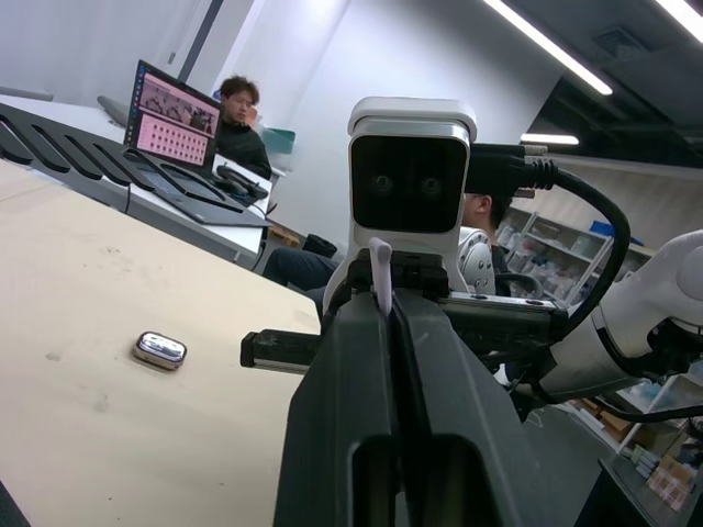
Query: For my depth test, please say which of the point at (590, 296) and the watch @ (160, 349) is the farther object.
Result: The watch @ (160, 349).
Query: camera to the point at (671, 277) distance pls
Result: 246 millimetres from the camera.
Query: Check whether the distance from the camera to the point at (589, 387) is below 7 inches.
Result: no
